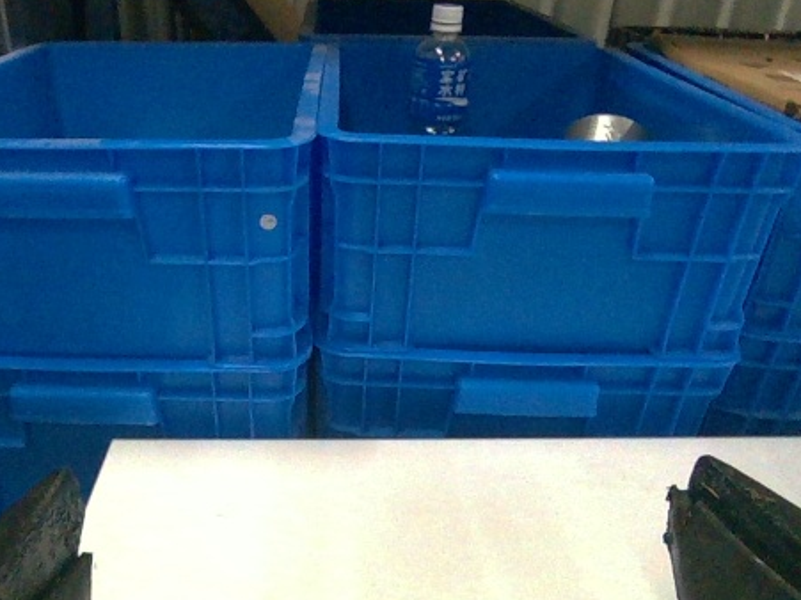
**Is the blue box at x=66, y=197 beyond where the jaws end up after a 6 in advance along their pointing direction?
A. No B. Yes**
B.

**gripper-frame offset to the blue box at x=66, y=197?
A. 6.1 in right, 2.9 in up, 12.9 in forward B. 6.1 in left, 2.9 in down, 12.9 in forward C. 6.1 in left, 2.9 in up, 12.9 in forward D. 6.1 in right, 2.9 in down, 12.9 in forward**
B.

